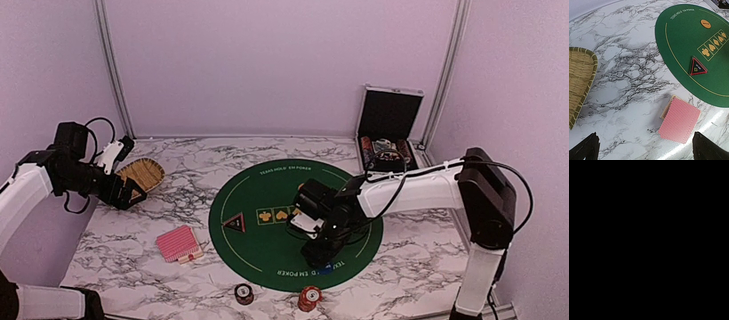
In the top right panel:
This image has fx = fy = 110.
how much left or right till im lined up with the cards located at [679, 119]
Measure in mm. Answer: Best guess: 78 millimetres to the right.
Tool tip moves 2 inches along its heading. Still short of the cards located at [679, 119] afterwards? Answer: Yes
